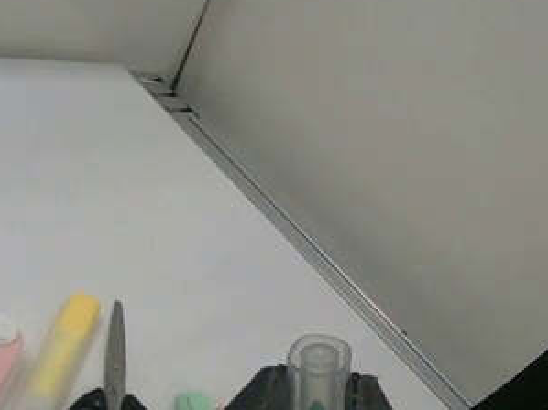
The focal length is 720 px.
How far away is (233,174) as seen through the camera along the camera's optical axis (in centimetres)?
84.0

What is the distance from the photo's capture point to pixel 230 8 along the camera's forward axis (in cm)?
91.3

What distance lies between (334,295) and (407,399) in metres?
0.13

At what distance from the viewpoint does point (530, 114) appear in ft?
2.32

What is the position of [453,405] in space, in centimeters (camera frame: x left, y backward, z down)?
(-17.9, -68.6, 20.0)

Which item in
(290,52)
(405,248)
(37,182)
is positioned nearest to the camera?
(37,182)

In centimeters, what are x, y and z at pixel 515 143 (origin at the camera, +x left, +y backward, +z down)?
(-24.5, -71.9, -6.2)

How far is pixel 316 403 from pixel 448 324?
0.69 meters

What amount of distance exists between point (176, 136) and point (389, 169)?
23.8 centimetres

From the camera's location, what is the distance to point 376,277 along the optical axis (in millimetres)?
837

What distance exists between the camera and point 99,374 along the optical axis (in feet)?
1.66

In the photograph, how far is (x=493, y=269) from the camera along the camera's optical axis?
750 millimetres

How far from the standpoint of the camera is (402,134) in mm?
795

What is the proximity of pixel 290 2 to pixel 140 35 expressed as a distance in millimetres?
181

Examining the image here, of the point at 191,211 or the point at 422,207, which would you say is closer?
the point at 191,211

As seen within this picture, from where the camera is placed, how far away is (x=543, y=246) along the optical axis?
0.71 m

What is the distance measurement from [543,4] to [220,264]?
39.2 centimetres

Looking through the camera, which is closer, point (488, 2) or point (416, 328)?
point (488, 2)

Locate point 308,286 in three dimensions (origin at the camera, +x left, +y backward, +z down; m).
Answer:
(-0.035, -0.714, 0.082)

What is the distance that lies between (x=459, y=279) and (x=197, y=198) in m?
0.29

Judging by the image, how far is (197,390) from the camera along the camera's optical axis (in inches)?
20.96

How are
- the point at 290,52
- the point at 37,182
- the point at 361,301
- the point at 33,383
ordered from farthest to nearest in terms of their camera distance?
the point at 290,52
the point at 361,301
the point at 37,182
the point at 33,383
